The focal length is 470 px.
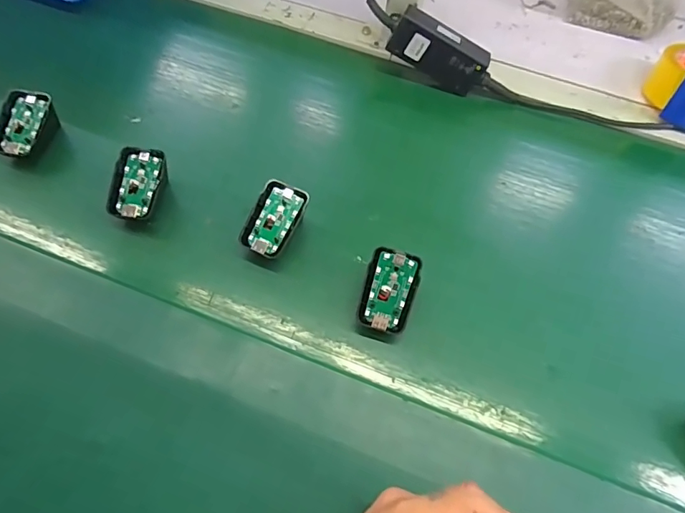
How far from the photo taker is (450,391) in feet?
1.279

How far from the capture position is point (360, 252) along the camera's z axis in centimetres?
45.3

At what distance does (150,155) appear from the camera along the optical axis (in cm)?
44.4

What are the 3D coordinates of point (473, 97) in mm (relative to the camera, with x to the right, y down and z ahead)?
(171, -209, 610)

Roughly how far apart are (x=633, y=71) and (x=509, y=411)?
0.503m

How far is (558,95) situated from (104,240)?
0.557 meters

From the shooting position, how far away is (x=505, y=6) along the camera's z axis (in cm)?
68.2

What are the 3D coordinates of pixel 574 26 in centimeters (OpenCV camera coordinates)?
(33.2, -33.1, 66.3)

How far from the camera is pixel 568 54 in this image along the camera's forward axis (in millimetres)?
628

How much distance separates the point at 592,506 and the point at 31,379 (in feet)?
1.517

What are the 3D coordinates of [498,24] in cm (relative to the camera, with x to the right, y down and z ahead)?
(22.1, -33.0, 65.7)

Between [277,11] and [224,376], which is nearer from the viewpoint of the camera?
[224,376]

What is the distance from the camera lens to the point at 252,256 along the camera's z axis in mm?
433

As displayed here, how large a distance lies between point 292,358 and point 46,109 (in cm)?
36.6

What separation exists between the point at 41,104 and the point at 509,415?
0.536 metres

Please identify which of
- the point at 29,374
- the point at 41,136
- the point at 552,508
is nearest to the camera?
the point at 552,508

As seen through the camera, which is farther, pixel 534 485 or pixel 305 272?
pixel 305 272

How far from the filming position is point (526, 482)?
1.163ft

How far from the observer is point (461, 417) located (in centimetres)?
37.7

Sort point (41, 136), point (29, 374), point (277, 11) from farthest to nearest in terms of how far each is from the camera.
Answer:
1. point (277, 11)
2. point (41, 136)
3. point (29, 374)

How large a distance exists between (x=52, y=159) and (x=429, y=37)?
42.8 cm

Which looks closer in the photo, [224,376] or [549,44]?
[224,376]

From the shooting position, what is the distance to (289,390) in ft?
1.203
